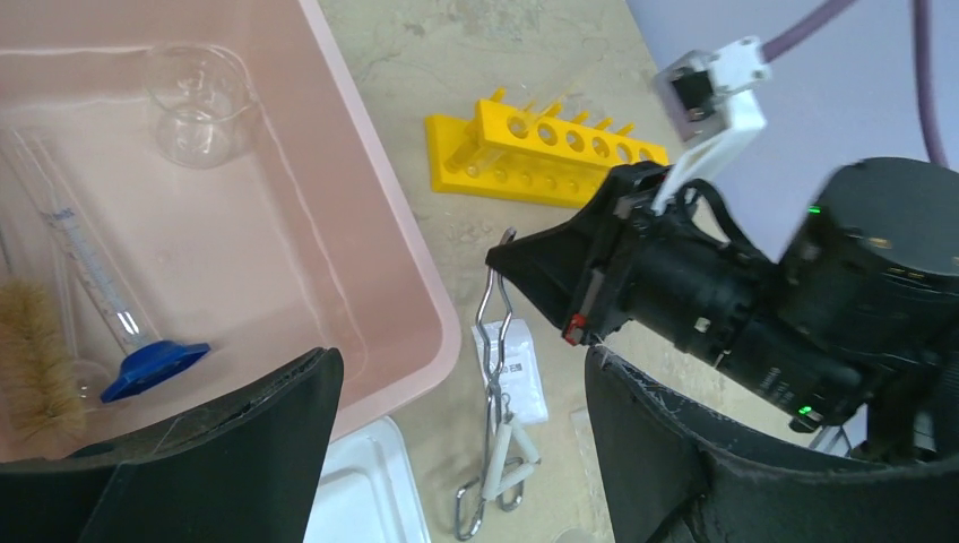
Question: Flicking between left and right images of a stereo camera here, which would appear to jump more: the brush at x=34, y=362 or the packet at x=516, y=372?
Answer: the brush

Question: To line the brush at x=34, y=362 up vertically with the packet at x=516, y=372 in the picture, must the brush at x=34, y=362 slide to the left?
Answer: no

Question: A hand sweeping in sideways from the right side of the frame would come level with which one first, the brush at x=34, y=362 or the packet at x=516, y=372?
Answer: the packet

